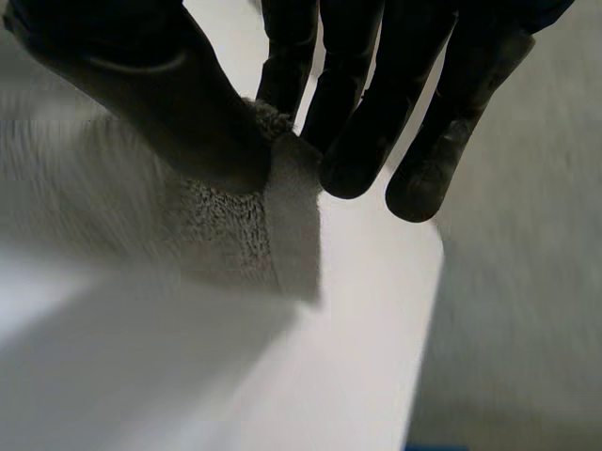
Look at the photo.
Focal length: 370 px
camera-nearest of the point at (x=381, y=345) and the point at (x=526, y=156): The point at (x=381, y=345).
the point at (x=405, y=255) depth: 50 cm.
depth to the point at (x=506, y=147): 55 cm.
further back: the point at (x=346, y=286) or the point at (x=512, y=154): The point at (x=512, y=154).
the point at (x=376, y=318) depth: 38 cm.
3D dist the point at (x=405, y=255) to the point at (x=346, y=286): 17 cm.
